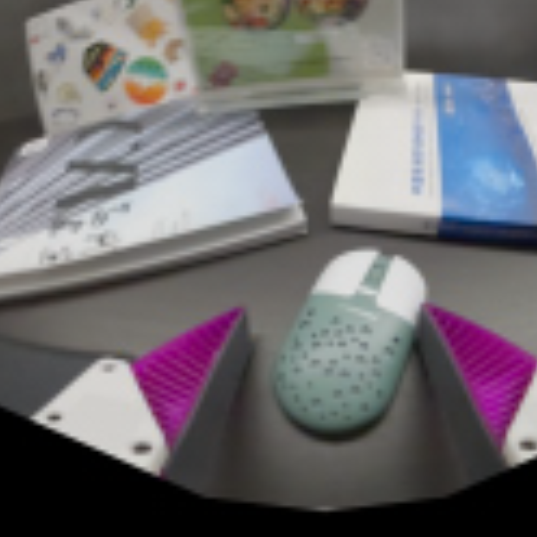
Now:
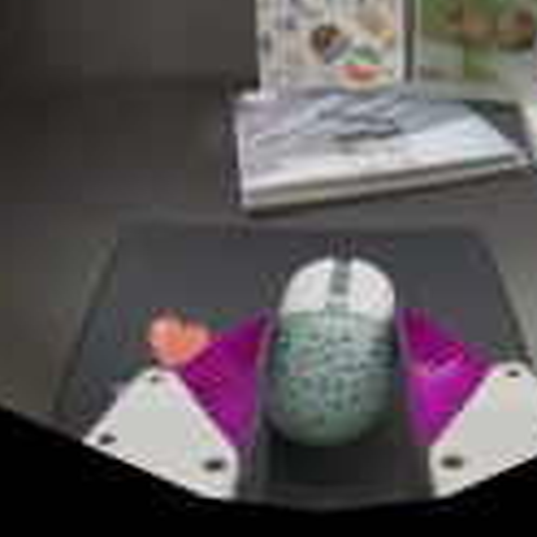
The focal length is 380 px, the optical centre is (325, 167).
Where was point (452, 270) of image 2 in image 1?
hidden
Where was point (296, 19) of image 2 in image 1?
[66, 45]
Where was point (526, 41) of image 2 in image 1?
[351, 5]
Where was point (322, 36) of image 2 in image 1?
[94, 59]
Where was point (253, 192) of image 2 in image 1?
out of view
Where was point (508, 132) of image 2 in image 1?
[319, 153]
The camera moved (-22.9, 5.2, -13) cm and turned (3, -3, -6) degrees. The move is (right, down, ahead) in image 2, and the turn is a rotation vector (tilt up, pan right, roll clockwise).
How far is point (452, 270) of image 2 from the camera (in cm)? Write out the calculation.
Same point in image 1: hidden, so can't triangulate
Depth ≈ 26.7 cm
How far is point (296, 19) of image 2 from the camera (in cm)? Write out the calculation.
Same point in image 1: (66, 45)
Lens distortion: too large to triangulate
Depth ≈ 50.2 cm
